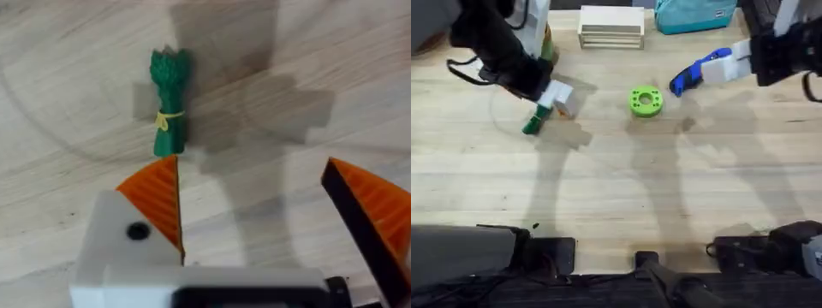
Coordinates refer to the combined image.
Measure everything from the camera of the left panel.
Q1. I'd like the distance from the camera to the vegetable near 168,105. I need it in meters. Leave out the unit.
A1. 0.271

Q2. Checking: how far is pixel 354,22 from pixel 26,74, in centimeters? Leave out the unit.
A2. 28.6

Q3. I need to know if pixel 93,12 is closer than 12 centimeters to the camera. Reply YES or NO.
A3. NO

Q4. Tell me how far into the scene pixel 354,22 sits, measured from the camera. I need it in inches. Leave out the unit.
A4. 10.7

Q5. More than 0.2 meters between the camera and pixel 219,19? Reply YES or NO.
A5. YES

